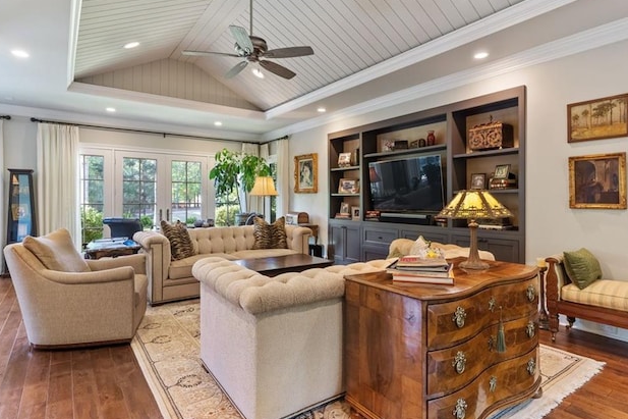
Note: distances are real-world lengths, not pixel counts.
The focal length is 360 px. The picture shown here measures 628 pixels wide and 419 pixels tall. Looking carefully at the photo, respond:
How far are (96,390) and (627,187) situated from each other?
14.6 ft

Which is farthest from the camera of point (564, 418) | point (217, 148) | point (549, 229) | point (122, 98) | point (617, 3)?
point (217, 148)

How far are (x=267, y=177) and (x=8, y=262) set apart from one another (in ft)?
12.4

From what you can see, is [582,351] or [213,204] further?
[213,204]

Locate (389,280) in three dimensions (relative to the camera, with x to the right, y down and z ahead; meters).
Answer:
(0.39, 0.37, 1.87)

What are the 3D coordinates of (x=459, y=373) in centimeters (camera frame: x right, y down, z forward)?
(68, 76, 167)

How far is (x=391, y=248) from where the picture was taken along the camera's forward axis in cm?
339

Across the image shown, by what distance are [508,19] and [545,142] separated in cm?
127

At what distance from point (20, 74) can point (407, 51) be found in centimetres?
472

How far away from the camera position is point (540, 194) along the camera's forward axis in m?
3.68

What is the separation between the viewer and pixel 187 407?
2079mm

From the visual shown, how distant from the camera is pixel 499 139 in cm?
404

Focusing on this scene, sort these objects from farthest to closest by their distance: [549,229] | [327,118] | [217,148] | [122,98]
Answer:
1. [217,148]
2. [327,118]
3. [122,98]
4. [549,229]

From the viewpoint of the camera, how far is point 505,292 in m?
1.93

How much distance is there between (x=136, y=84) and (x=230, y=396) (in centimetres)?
538

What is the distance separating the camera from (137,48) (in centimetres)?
510

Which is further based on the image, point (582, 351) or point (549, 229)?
point (549, 229)

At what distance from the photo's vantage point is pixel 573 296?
3.08m

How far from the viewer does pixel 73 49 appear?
12.2 feet

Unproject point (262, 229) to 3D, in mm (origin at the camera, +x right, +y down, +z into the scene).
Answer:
(-771, 302, 5273)

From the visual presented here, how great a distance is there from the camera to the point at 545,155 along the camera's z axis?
3660 millimetres

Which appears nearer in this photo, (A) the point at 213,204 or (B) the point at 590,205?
(B) the point at 590,205

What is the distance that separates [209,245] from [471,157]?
11.9ft
